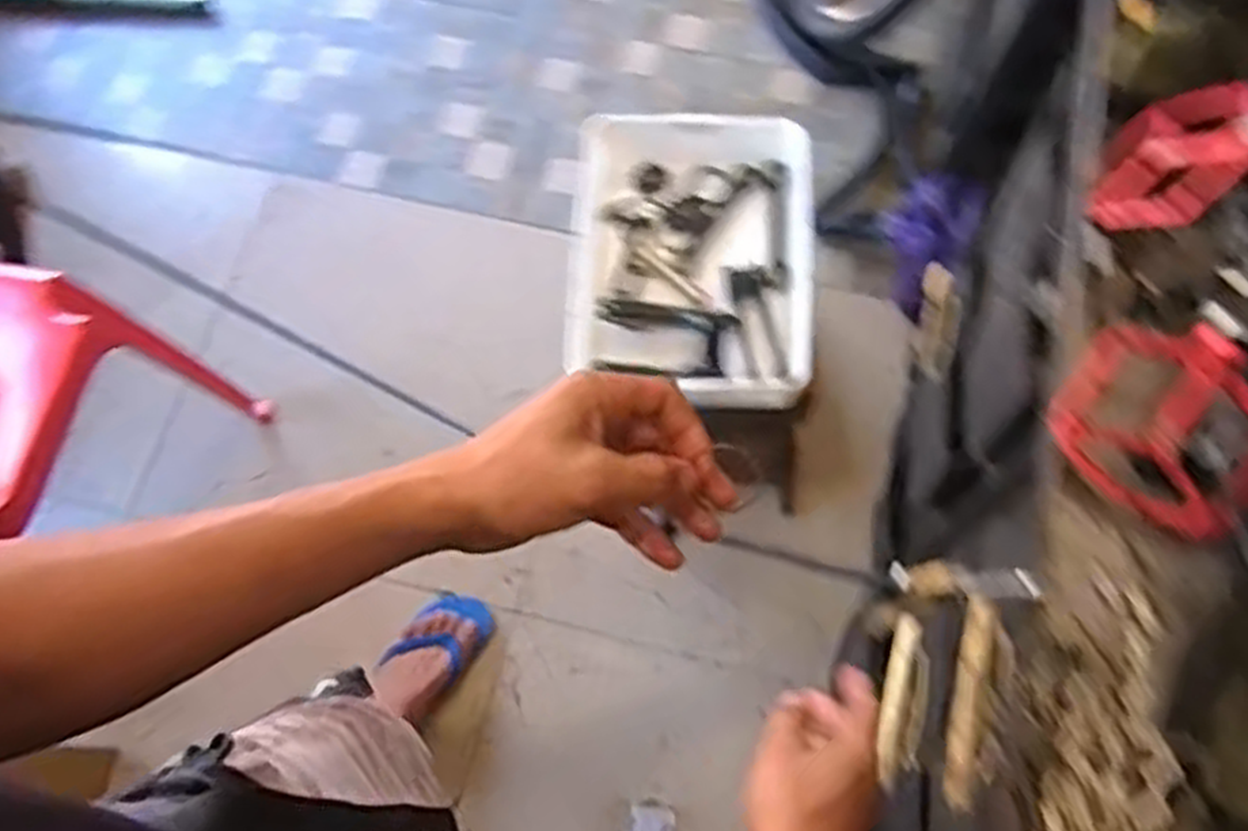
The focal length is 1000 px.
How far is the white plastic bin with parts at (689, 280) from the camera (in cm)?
112.7
